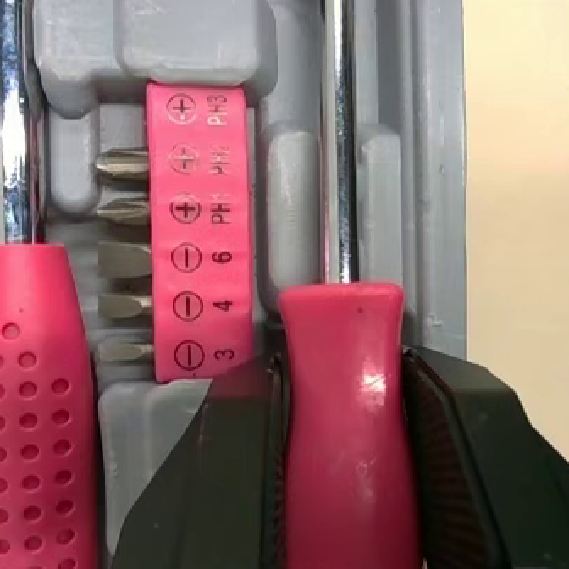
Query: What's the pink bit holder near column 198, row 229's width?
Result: The pink bit holder near column 198, row 229 is approximately 1.7 centimeters in width.
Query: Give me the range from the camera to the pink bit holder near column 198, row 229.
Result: The camera sees the pink bit holder near column 198, row 229 at a depth of 10.9 centimeters.
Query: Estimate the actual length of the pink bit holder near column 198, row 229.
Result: Measured along its longest side, the pink bit holder near column 198, row 229 is about 4.9 centimeters.
